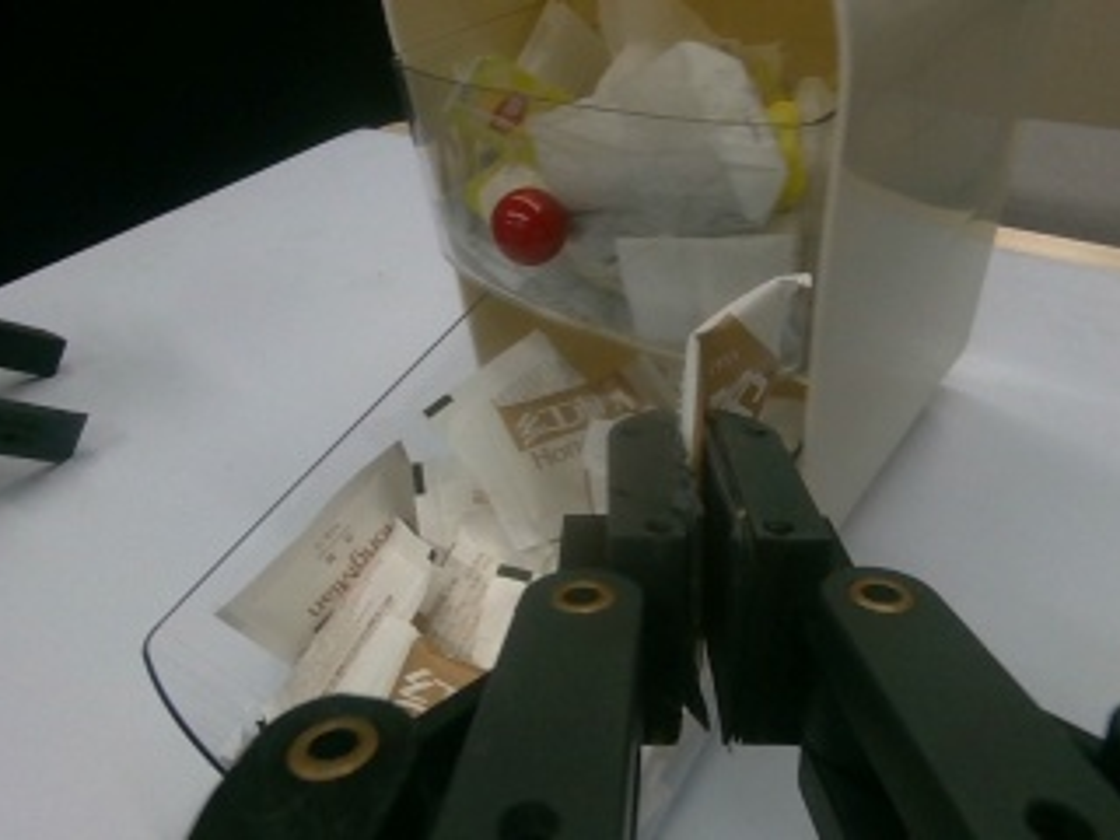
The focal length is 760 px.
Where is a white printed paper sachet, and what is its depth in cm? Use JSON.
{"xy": [278, 610], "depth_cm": 21.3}
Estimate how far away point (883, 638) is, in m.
0.06
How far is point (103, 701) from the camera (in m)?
0.24
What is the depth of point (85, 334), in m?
0.42
